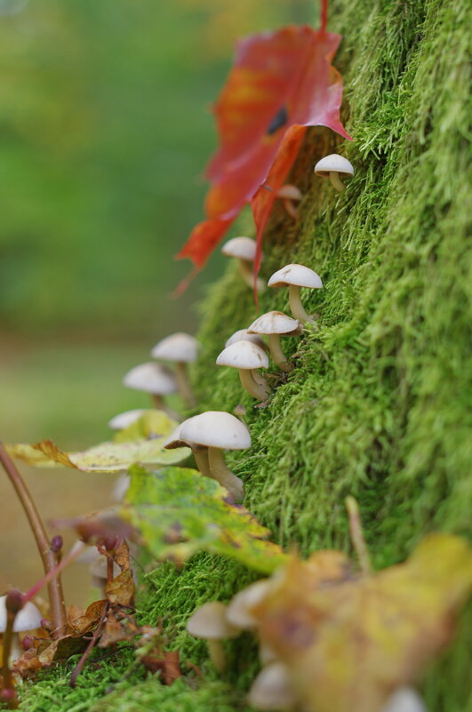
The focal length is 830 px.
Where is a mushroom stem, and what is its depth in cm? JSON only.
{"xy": [224, 474], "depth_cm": 25.7}
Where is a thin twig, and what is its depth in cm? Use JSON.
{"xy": [89, 646], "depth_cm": 24.3}
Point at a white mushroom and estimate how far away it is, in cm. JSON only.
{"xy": [218, 442], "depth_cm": 24.2}
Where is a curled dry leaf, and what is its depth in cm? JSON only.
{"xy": [112, 452], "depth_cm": 29.8}
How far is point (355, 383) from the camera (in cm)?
23.4
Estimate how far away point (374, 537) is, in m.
0.21
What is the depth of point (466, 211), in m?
0.22
